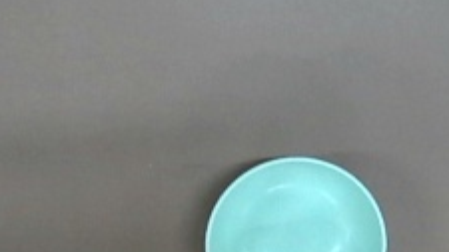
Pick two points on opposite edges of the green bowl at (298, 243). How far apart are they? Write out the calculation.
Physical size ≈ 13.7 cm
Opposite edges: (206, 245), (386, 245)
Size in pixels = 386 − 206 = 180 px
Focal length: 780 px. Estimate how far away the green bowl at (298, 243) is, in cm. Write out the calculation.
Depth = focal length × physical size ÷ size in pixels = 780 × 13.7 ÷ 180 = 59.4 cm
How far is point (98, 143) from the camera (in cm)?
61.0
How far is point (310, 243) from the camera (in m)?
0.620
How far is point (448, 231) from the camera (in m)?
0.627
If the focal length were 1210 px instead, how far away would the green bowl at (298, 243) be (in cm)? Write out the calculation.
Depth = focal length × physical size ÷ size in pixels = 1210 × 13.7 ÷ 180 = 92.1 cm
